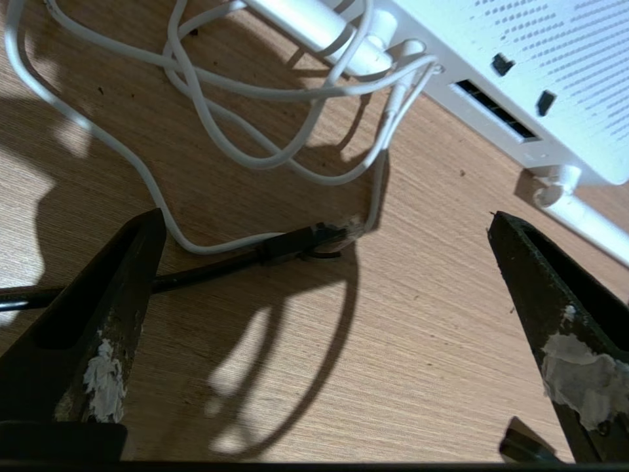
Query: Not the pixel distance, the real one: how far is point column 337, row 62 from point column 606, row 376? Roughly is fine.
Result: Measured point to point, point column 337, row 62 and point column 606, row 376 are 121 millimeters apart.
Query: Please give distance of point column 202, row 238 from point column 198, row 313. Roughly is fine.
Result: A straight line from point column 202, row 238 to point column 198, row 313 would be 29 millimeters long.
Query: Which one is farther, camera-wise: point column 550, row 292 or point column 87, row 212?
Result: Of point column 550, row 292 and point column 87, row 212, the one farther from the camera is point column 87, row 212.
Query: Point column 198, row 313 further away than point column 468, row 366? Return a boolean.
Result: false
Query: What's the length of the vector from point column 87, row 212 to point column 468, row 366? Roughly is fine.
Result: The estimated distance from point column 468, row 366 to point column 87, row 212 is 201 millimeters.
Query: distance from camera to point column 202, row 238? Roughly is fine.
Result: Point column 202, row 238 is at a depth of 156 millimeters.
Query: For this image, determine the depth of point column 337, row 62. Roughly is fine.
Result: The distance between the lens and point column 337, row 62 is 150 millimeters.
